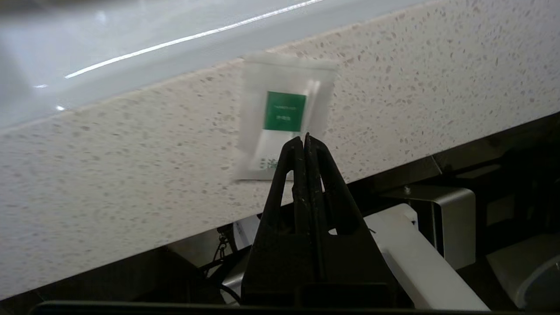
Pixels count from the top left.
Do you know how wide the green label at (285, 103) is? No need to be exact. -> Around 1 in across.
